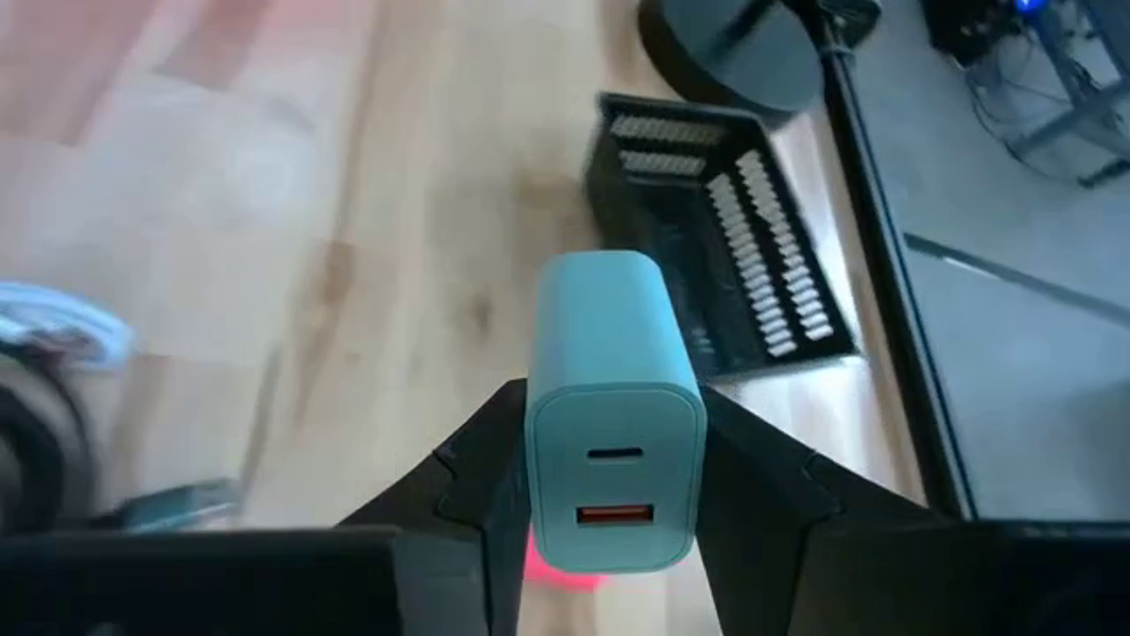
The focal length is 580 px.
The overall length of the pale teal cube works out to 6 cm.
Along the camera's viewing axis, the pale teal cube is 8 cm out.
